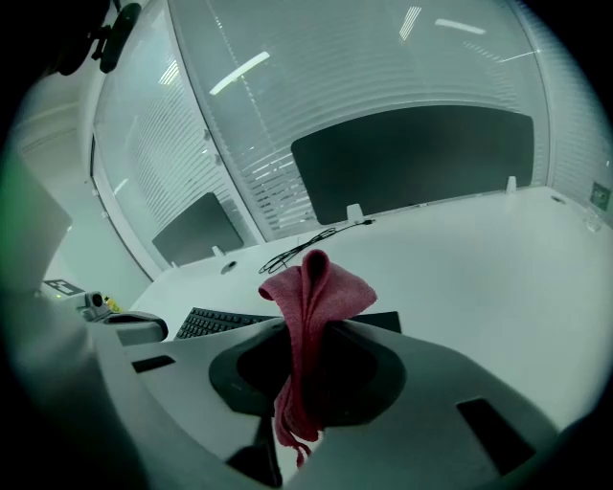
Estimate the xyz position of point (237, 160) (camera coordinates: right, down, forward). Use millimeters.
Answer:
(-231, -276, 393)

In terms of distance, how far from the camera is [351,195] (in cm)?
35.5

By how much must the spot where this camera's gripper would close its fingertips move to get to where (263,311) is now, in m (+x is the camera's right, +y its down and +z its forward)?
(-0.079, 0.070, 0.146)

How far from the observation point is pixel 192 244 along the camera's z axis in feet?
1.941

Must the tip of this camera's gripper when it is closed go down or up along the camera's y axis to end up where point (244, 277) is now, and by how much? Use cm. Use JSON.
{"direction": "down", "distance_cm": 3.3}

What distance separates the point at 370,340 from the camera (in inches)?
2.52

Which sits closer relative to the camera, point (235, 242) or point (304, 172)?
point (304, 172)

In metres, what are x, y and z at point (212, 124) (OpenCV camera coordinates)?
(-0.312, -0.391, 0.328)

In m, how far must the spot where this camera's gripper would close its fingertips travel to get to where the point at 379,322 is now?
0.101

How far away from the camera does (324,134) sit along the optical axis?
0.924 ft

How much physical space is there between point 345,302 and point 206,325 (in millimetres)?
296

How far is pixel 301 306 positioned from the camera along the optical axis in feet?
0.309

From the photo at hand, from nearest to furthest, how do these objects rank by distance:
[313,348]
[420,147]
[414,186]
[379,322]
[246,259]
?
[313,348] < [379,322] < [420,147] < [414,186] < [246,259]

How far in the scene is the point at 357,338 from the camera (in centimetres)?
6.8

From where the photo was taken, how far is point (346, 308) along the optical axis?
0.092 metres

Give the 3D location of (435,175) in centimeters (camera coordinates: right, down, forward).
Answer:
(31.8, -18.0, 27.5)

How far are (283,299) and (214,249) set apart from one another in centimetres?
62.3

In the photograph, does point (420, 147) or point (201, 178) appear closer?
point (420, 147)

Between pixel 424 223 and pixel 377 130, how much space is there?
23.6cm

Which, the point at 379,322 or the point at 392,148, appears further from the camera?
the point at 392,148

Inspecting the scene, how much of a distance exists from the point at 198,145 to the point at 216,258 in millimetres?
468

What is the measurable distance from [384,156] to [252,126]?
1.208 ft

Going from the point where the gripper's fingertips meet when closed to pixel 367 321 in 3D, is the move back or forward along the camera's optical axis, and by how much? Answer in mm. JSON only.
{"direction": "forward", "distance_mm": 46}

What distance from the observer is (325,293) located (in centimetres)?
9.7

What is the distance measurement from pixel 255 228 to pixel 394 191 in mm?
456

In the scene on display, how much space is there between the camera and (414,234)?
10.41 inches

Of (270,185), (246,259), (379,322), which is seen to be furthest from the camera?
(246,259)
